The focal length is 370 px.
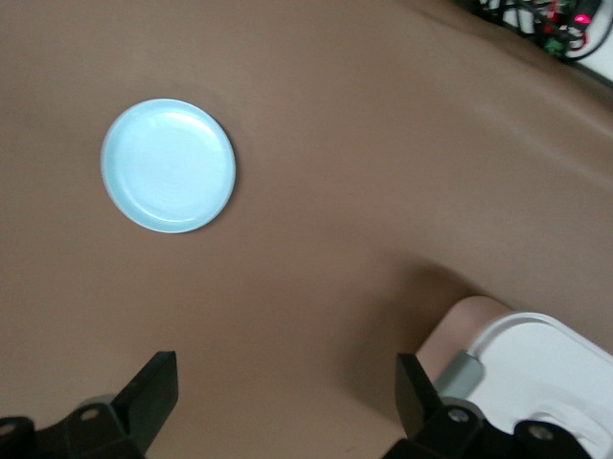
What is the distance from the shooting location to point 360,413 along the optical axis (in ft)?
1.97

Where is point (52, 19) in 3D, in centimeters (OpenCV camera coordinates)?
(-34.9, -29.1, 50.1)

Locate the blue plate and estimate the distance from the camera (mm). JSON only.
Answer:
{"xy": [169, 163], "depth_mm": 527}

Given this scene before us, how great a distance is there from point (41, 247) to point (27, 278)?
57 mm

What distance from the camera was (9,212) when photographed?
0.55m

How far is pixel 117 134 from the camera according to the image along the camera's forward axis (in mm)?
516

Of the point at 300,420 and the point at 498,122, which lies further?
the point at 300,420

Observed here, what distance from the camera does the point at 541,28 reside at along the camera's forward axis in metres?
0.49

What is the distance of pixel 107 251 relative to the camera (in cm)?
55.6

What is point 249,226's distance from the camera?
550 mm

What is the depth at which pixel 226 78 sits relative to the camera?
1.689 ft

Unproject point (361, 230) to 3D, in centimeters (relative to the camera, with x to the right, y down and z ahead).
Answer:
(7.7, -0.4, 55.1)

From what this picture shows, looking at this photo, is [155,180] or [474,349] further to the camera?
[155,180]

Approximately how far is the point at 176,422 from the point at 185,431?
0.072 feet

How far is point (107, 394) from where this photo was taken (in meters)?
0.59

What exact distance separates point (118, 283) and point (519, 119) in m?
0.64

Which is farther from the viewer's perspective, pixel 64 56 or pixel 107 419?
pixel 64 56

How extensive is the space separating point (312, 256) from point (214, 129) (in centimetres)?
23.0
